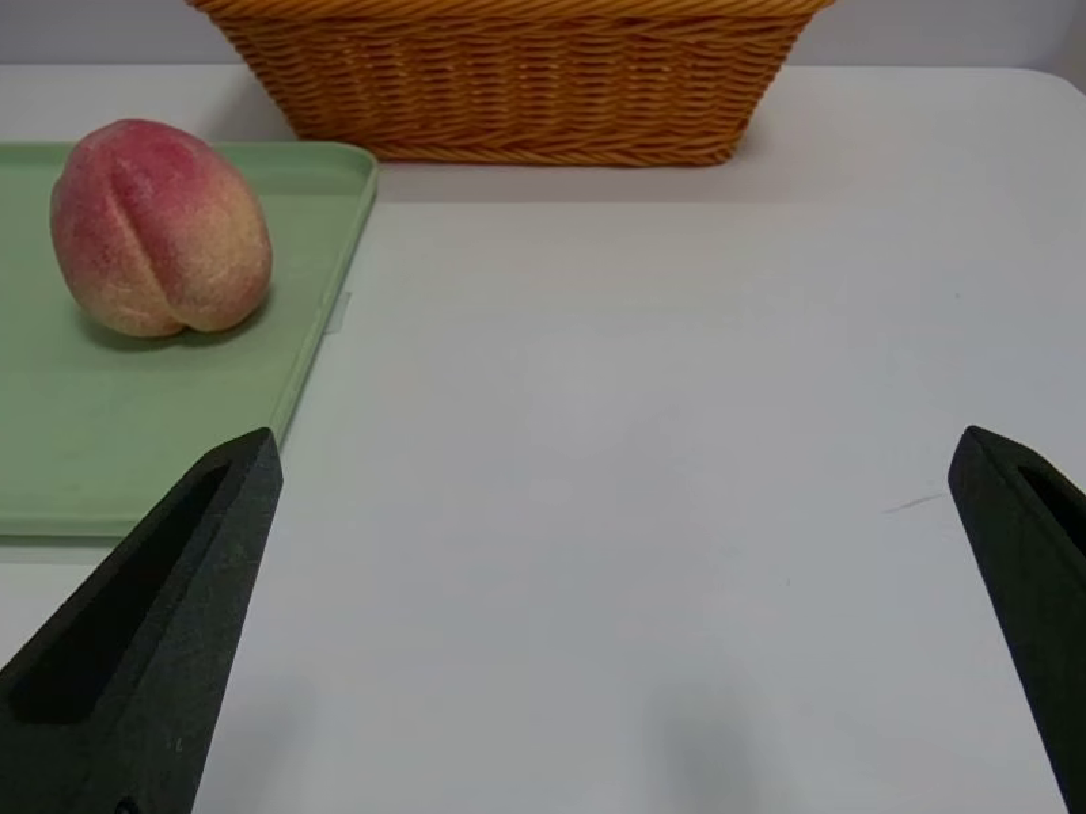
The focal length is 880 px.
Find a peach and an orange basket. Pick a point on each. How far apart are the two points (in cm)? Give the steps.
Peach: pixel (158, 219), depth ≈ 28.7 cm
Orange basket: pixel (580, 83), depth ≈ 41.1 cm
Offset across the image ≈ 17.7 cm
Depth offset = 41.1 - 28.7 = 12.4 cm
Total distance = √(offset across the image² + depth offset²) = √(17.7² + 12.4²) = 21.6 cm
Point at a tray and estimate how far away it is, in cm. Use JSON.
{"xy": [14, 425], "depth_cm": 29.5}
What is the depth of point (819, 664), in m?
0.225
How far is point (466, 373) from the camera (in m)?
0.319
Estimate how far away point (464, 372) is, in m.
0.319
